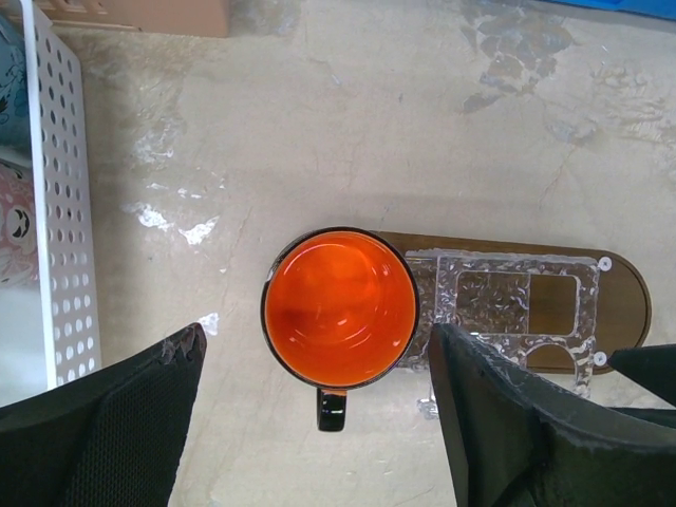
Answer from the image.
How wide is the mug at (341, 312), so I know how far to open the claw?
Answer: 0.086 metres
